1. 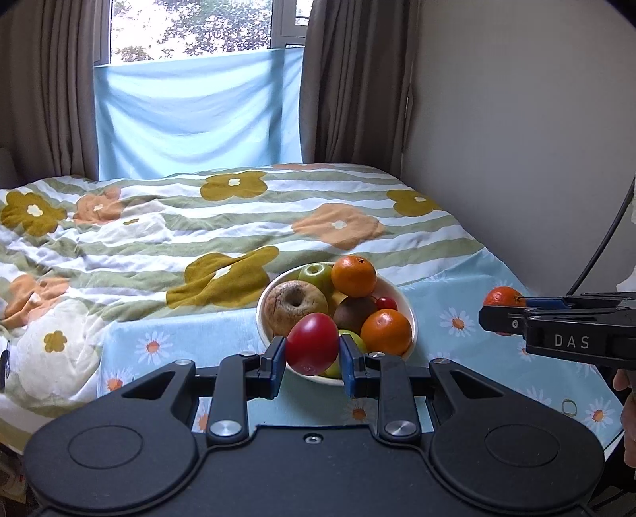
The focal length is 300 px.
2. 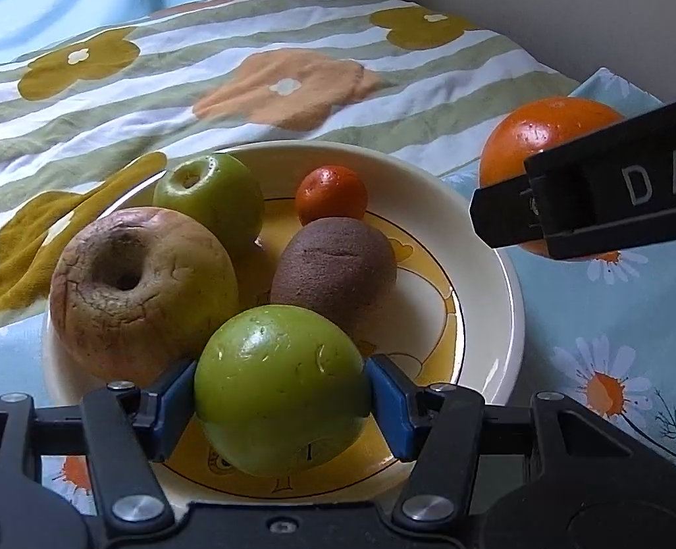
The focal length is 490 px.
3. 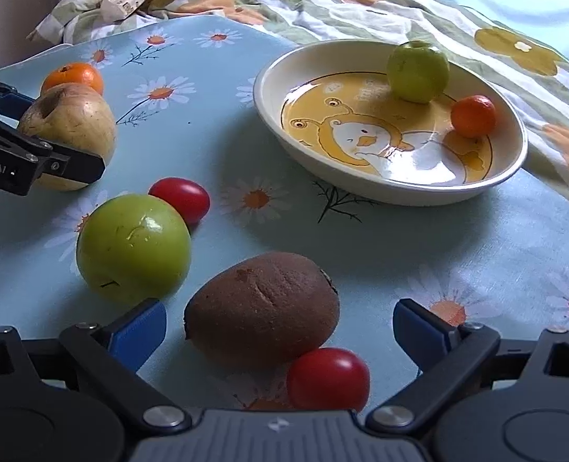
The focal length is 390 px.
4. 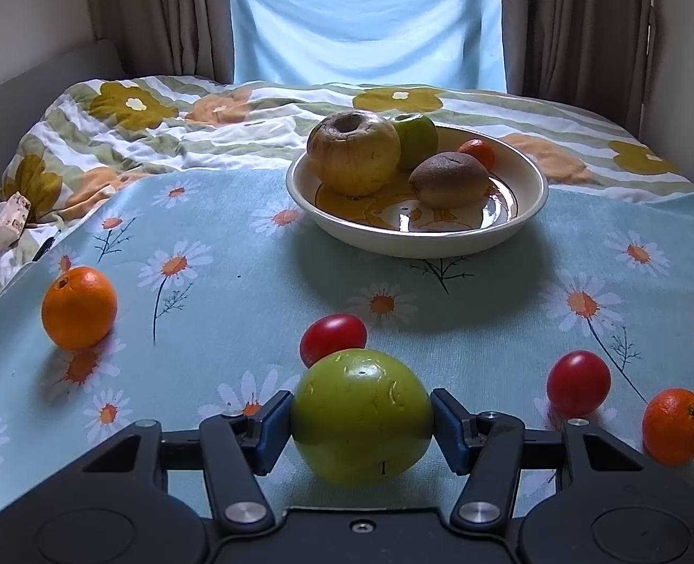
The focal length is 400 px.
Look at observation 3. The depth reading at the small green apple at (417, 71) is 11 in.
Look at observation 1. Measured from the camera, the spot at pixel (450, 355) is 14 in away.
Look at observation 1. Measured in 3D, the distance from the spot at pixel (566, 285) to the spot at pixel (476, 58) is 37 in.
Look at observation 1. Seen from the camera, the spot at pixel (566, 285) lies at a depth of 28 in.
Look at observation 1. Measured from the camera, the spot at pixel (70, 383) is 17 in away.
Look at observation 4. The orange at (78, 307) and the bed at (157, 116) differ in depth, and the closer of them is the orange.
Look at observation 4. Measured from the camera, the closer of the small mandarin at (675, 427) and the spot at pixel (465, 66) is the small mandarin at (675, 427).
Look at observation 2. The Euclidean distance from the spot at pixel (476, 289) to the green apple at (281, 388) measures 5 in.
